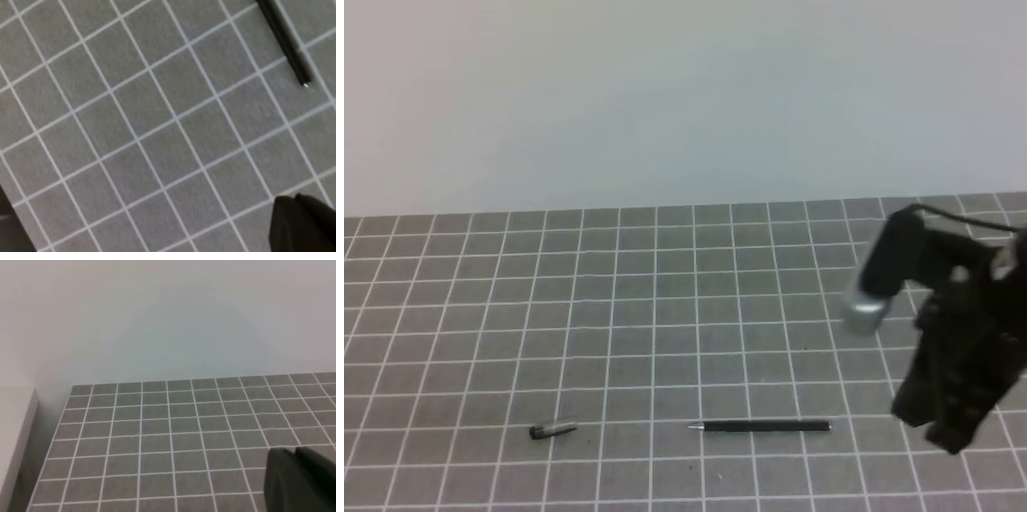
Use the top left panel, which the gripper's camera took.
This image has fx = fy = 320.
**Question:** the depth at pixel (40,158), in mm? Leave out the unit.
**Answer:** 298

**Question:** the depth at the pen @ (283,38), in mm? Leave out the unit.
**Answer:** 268

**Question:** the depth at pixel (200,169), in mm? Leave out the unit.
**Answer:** 283

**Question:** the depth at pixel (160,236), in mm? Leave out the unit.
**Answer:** 290

